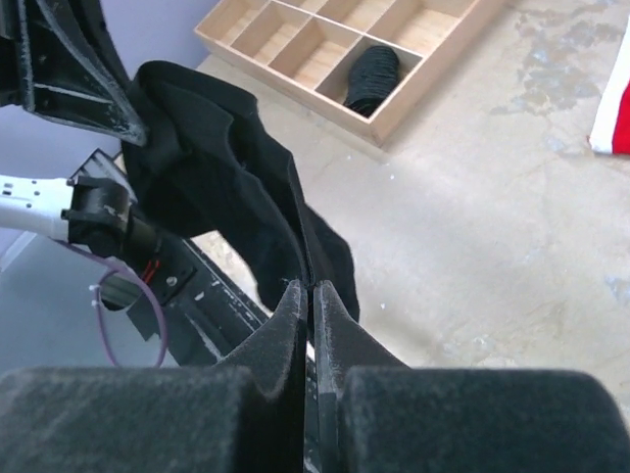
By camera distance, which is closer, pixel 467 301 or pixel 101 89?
pixel 101 89

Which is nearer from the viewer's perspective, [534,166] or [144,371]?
[144,371]

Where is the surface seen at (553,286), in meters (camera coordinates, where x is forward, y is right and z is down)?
(0.428, 0.233, 0.049)

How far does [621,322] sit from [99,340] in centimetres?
63.7

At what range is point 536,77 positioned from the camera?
1.734 ft

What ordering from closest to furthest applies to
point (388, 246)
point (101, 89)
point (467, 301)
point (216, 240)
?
1. point (101, 89)
2. point (467, 301)
3. point (388, 246)
4. point (216, 240)

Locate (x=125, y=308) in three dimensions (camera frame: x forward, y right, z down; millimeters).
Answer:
(637, -274, 103)

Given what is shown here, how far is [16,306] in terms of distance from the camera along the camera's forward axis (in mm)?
742

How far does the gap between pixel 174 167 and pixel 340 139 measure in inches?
13.04

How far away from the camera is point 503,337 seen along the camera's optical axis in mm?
428

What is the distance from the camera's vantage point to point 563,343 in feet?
1.33

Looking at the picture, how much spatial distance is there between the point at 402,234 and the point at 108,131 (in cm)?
32.9

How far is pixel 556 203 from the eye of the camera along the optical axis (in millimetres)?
459

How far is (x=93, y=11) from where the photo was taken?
0.29 metres

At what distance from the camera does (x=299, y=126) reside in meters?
0.65

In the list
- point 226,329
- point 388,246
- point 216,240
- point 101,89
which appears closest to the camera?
point 101,89

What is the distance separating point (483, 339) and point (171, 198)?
0.32 meters

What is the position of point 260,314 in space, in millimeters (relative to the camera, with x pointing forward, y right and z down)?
(549, -67, 96)

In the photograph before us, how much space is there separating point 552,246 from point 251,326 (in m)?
0.35

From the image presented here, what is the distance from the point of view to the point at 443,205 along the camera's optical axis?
51.0 centimetres

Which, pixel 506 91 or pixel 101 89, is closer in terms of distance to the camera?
pixel 101 89

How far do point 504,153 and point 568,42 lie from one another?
167 mm

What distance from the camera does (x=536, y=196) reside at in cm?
47.0
